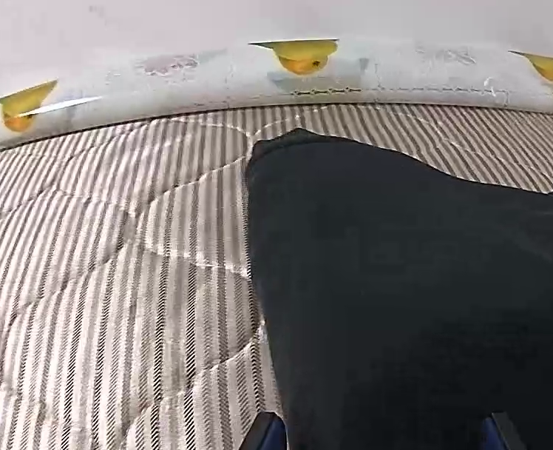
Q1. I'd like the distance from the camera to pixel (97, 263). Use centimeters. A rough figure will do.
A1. 24

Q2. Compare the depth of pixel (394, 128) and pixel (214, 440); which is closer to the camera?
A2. pixel (214, 440)

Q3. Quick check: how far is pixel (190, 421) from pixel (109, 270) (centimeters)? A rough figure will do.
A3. 10

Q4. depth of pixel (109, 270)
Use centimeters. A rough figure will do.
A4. 24

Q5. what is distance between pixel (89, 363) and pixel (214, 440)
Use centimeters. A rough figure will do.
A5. 7

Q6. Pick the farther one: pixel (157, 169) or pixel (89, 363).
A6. pixel (157, 169)

